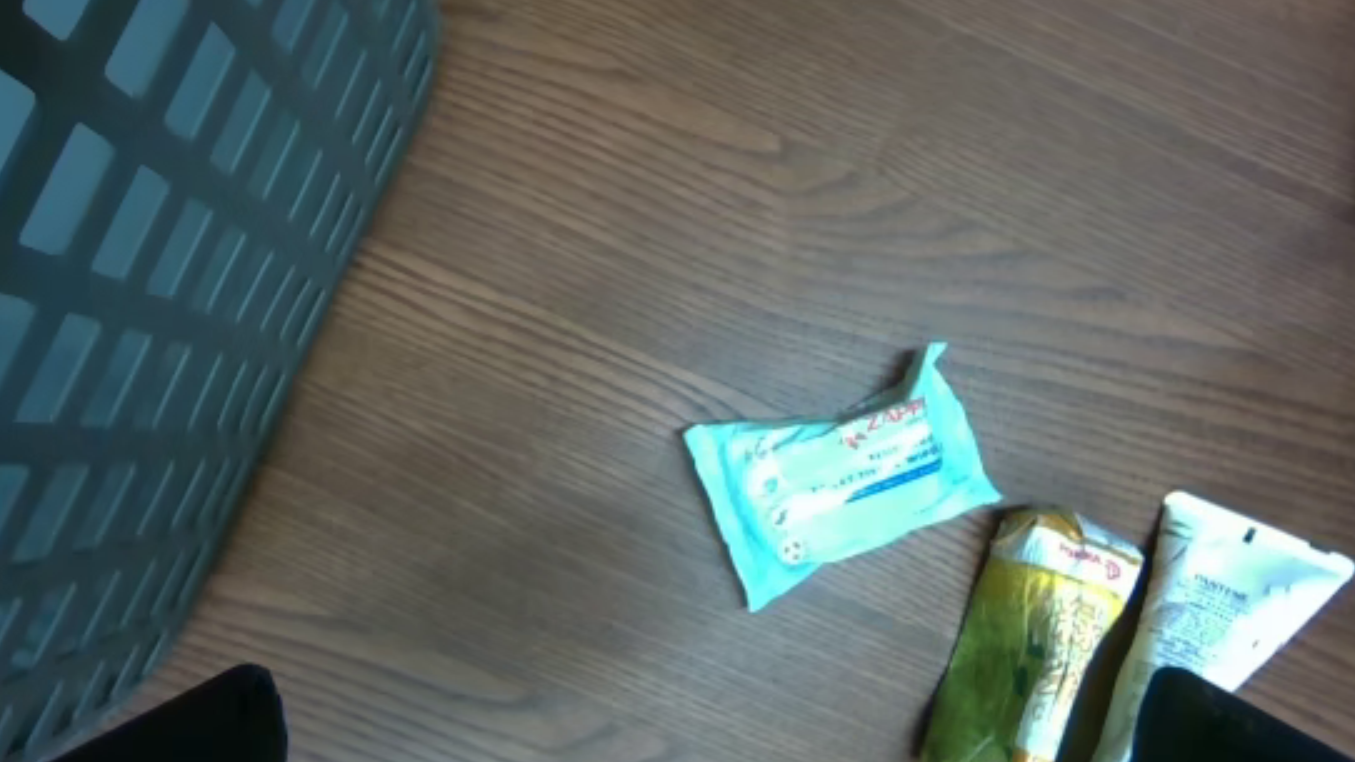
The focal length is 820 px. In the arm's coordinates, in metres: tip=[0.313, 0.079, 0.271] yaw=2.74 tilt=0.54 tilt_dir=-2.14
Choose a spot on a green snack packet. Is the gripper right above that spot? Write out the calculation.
Green snack packet: at (1051, 595)
Going straight down, the gripper lands at: (630, 547)
Offset right in the image ≈ 0.176 m
Offset up in the image ≈ -0.017 m
Image right, in the arm's axes = (cos(yaw), sin(yaw)) = (cos(2.74), sin(2.74)) = (-0.920, 0.391)
Image up, in the arm's axes = (-sin(yaw), cos(yaw)) = (-0.391, -0.920)
Move = offset right × image right + offset up × image up = 0.176 × (-0.920, 0.391) + (-0.017) × (-0.391, -0.920) = (-0.155, 0.084) m
Target = tip + move = (0.313, 0.079) + (-0.155, 0.084) = (0.158, 0.163) m
Length of the move = √((-0.155)² + 0.084²) = 0.176 m
Lined up (within 0.02 m)? 0.176 ≥ 0.02, so no
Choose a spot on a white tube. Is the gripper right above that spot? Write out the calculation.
White tube: at (1246, 583)
Going straight down, the gripper lands at: (630, 547)
Offset right in the image ≈ 0.272 m
Offset up in the image ≈ -0.013 m
Image right, in the arm's axes = (cos(yaw), sin(yaw)) = (cos(2.74), sin(2.74)) = (-0.920, 0.391)
Image up, in the arm's axes = (-sin(yaw), cos(yaw)) = (-0.391, -0.920)
Move = offset right × image right + offset up × image up = 0.272 × (-0.920, 0.391) + (-0.013) × (-0.391, -0.920) = (-0.245, 0.118) m
Target = tip + move = (0.313, 0.079) + (-0.245, 0.118) = (0.068, 0.197) m
Length of the move = √((-0.245)² + 0.118²) = 0.272 m
Lined up (within 0.02 m)? 0.272 ≥ 0.02, so no
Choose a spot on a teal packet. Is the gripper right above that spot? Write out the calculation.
Teal packet: at (823, 488)
Going straight down, the gripper lands at: (630, 547)
Offset right in the image ≈ 0.082 m
Offset up in the image ≈ 0.027 m
Image right, in the arm's axes = (cos(yaw), sin(yaw)) = (cos(2.74), sin(2.74)) = (-0.920, 0.391)
Image up, in the arm's axes = (-sin(yaw), cos(yaw)) = (-0.391, -0.920)
Move = offset right × image right + offset up × image up = 0.082 × (-0.920, 0.391) + 0.027 × (-0.391, -0.920) = (-0.086, 0.007) m
Target = tip + move = (0.313, 0.079) + (-0.086, 0.007) = (0.227, 0.086) m
Length of the move = √((-0.086)² + 0.007²) = 0.086 m
Lined up (within 0.02 m)? 0.086 ≥ 0.02, so no
